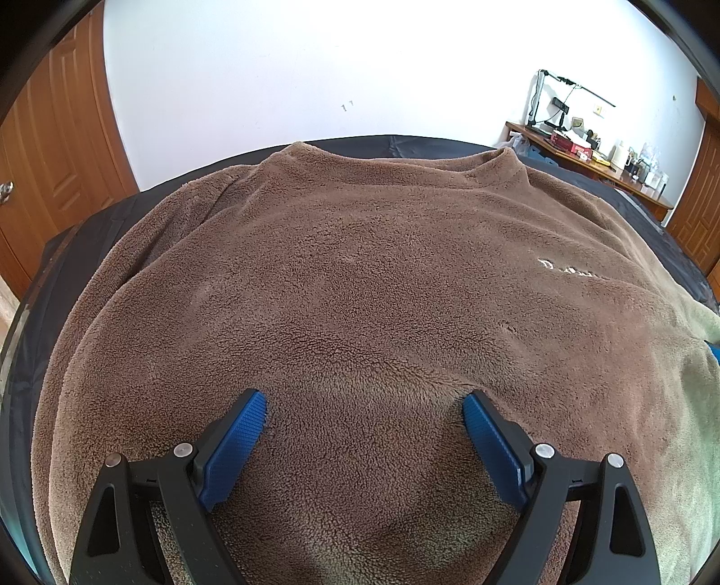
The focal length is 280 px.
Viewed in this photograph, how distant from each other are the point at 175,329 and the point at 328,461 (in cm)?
11.2

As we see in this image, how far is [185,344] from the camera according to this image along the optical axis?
0.430ft

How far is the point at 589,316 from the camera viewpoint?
14.2 centimetres

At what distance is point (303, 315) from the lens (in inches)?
5.69

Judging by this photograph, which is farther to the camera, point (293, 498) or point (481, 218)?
point (481, 218)

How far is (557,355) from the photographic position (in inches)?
4.98

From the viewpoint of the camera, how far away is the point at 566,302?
0.486 feet

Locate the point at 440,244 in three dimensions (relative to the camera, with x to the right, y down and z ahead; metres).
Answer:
(0.053, -0.047, 0.180)

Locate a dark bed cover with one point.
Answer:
[99,216]

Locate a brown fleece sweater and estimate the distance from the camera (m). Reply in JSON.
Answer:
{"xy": [369, 251], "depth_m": 0.174}

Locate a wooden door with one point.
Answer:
[49, 162]

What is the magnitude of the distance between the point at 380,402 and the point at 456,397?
0.034m

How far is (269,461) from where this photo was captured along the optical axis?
100 mm

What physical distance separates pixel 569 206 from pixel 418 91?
120.7 cm

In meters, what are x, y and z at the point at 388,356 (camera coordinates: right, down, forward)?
(0.013, 0.020, 0.130)

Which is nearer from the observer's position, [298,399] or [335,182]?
[298,399]

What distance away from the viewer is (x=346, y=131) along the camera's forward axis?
1.136m

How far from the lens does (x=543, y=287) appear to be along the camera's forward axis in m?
0.156

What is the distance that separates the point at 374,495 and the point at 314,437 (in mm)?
35

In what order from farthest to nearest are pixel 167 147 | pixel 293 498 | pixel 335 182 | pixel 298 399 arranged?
pixel 167 147, pixel 335 182, pixel 298 399, pixel 293 498
